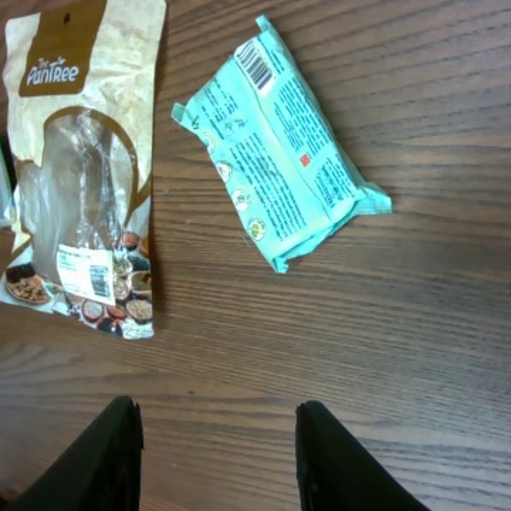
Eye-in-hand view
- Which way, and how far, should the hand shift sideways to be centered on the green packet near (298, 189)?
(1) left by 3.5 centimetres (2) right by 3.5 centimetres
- (2) right by 3.5 centimetres
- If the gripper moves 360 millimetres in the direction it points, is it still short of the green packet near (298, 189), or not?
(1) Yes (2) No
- (2) No
